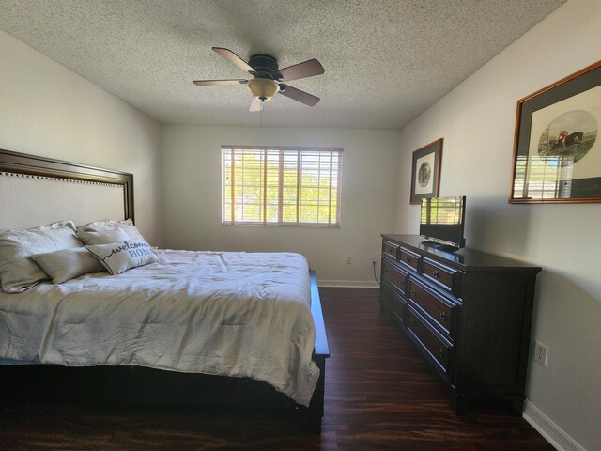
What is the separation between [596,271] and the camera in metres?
1.19

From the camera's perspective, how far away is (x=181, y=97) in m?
2.70

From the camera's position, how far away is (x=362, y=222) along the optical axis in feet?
12.4

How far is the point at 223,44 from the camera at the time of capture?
178cm

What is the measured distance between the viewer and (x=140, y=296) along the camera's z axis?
4.70ft

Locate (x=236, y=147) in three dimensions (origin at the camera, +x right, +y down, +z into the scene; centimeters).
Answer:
(-96, -117, 365)

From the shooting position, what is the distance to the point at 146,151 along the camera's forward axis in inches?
130

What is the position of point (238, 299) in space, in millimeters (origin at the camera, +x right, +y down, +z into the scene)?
(-358, 429, 1424)

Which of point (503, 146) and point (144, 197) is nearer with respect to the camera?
point (503, 146)

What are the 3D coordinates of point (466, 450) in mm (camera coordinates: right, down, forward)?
(884, 1199, 1305)

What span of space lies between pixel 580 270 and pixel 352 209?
2621mm

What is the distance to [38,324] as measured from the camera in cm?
136

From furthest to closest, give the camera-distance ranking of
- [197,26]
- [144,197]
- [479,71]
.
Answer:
[144,197], [479,71], [197,26]

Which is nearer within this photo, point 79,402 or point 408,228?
point 79,402

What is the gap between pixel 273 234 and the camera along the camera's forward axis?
3771 millimetres

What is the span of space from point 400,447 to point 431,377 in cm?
70

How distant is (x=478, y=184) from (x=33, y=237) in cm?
337

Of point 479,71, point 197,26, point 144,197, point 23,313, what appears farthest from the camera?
point 144,197

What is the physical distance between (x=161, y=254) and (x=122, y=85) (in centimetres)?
175

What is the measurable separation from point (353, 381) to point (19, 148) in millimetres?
3036

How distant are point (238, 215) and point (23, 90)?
2397 mm

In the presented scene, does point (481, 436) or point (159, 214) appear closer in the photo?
point (481, 436)

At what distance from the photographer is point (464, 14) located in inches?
57.2
